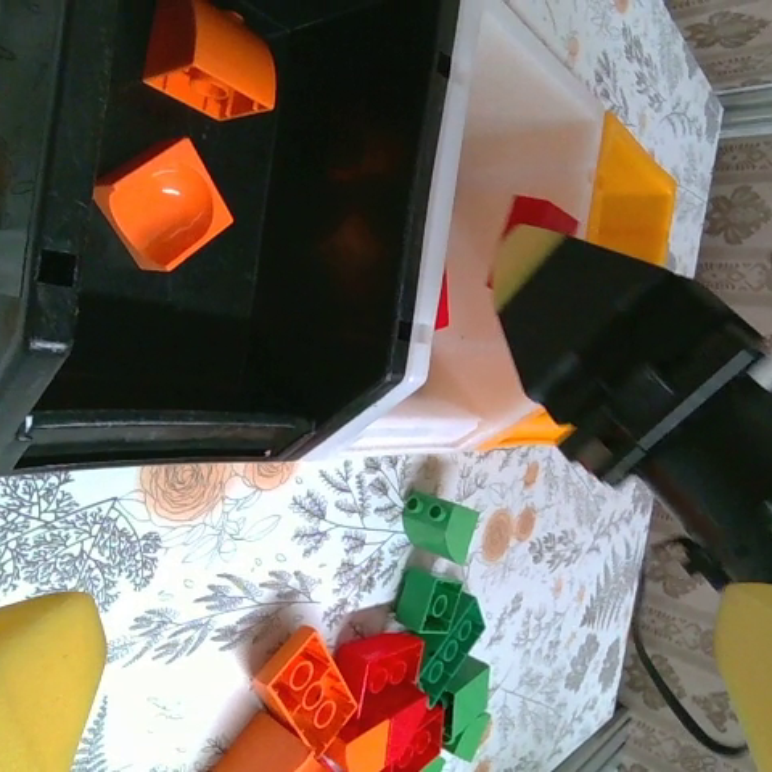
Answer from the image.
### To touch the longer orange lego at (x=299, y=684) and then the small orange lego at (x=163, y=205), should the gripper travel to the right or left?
left

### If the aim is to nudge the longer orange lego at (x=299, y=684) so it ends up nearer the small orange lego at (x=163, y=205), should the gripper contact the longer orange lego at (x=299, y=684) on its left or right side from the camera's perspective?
right

